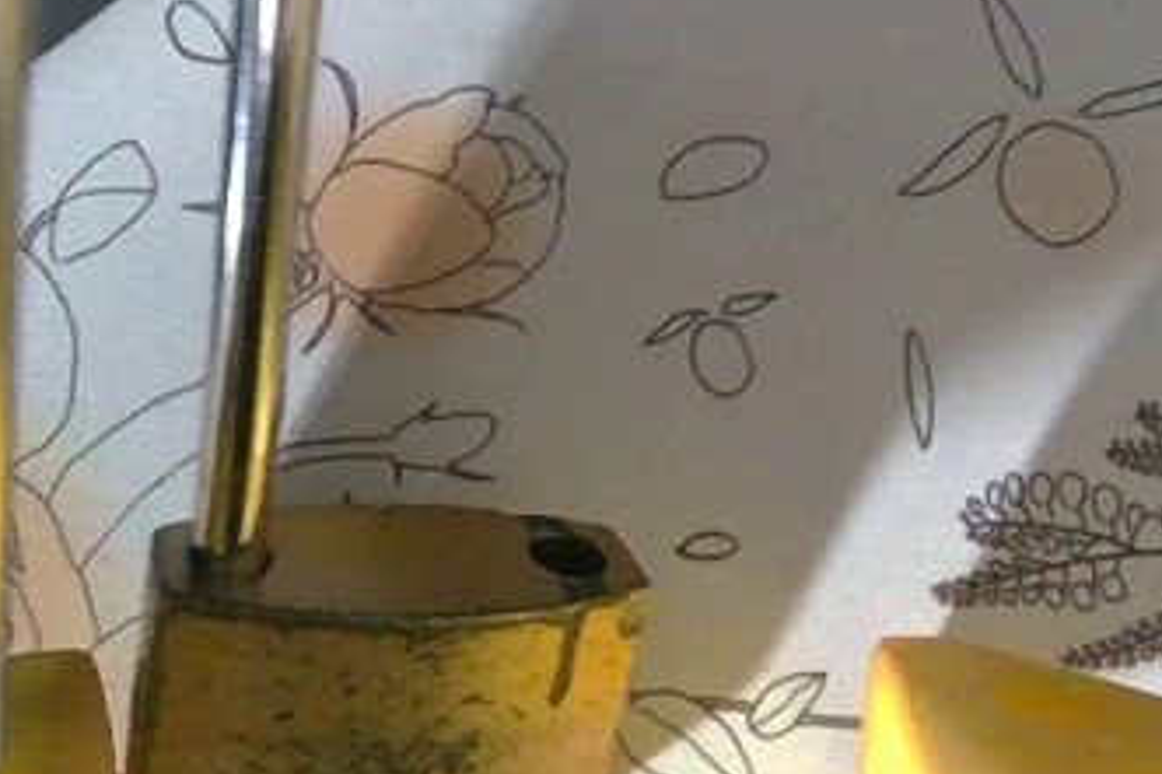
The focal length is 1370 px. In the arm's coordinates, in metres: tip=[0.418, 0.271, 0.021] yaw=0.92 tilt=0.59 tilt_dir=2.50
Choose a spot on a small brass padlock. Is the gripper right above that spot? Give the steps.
Small brass padlock: pixel (379, 758)
Where the gripper would land: (489, 716)
Error right in the image ~ -0.007 m
Error up in the image ~ 0.000 m
Image right, in the arm's axes = (cos(yaw), sin(yaw)) = (cos(0.92), sin(0.92)) = (0.606, 0.796)
Image up, in the arm's axes = (-sin(yaw), cos(yaw)) = (-0.796, 0.606)
Move = error right * image right + error up * image up = -0.007 * (0.606, 0.796) + 0.000 * (-0.796, 0.606) = (-0.004, -0.006) m
Target = tip + move = (0.418, 0.271) + (-0.004, -0.006) = (0.414, 0.265) m
Length of the move = sqrt((-0.004)**2 + (-0.006)**2) = 0.007 m
Lined up (within 0.02 m)? 0.007 < 0.02, so yes
